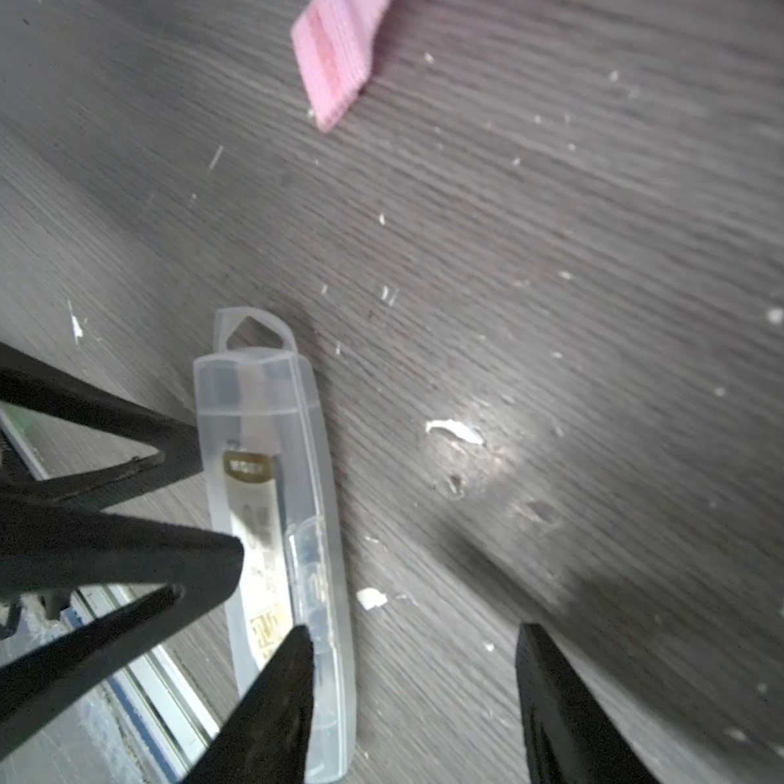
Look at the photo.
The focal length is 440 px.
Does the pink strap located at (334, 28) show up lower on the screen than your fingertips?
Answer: no
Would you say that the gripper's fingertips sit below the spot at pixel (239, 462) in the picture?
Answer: yes
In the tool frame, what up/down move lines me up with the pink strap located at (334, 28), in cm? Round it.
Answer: 11 up
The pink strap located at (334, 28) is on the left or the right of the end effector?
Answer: left
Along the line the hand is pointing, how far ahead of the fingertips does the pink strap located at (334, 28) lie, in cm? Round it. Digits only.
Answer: 7
